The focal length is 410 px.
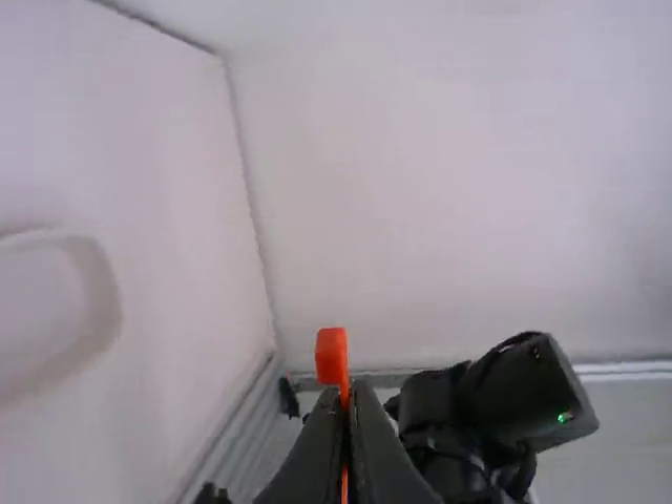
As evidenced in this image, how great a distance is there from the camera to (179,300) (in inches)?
25.58

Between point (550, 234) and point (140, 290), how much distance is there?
2.621 feet

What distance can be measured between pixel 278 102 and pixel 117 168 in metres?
0.456

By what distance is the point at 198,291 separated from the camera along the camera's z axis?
71.0cm

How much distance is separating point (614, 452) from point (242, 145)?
1116 mm

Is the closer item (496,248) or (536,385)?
(536,385)

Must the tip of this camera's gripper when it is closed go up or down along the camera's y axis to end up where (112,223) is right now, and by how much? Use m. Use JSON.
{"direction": "up", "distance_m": 0.077}

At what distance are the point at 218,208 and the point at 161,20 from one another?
32.9 centimetres

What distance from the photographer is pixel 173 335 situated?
24.63 inches

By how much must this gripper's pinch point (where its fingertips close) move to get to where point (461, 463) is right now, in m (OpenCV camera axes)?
(0.069, 0.090, 0.149)

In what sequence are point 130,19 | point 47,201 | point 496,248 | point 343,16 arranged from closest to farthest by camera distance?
point 47,201
point 130,19
point 343,16
point 496,248

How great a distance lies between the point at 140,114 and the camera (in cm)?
59.4

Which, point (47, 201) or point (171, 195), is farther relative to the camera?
point (171, 195)

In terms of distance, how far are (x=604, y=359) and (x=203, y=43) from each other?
1.089 meters

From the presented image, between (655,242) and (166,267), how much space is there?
95.4 centimetres

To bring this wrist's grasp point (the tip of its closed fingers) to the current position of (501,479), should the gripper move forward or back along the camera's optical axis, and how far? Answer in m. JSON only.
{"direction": "forward", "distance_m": 0.174}

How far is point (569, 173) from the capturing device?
846 millimetres

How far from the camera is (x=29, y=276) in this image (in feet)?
1.315

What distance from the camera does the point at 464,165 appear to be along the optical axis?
874 millimetres

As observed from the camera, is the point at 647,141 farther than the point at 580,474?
No

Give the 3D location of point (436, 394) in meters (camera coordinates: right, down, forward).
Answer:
(0.064, 0.097, 0.287)

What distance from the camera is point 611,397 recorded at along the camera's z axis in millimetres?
918

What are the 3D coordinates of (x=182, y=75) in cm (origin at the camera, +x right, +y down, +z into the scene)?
(-28.8, -32.0, 71.8)

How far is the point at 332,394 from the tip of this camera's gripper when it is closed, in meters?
0.013

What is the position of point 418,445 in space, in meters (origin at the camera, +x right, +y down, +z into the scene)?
(0.045, 0.117, 0.251)

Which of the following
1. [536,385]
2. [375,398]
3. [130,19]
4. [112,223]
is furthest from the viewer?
[130,19]

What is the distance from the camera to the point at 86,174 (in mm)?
487
